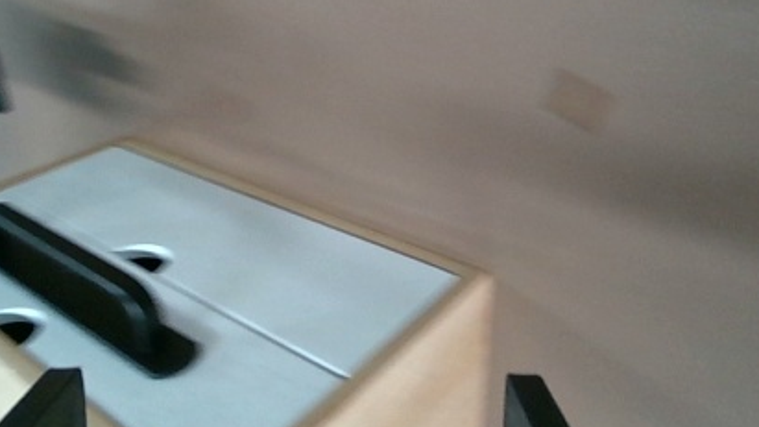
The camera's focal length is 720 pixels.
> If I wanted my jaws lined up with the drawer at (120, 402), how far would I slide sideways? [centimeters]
About 8.8cm to the left, I think.
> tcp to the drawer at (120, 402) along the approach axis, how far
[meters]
About 0.141m, forward only.
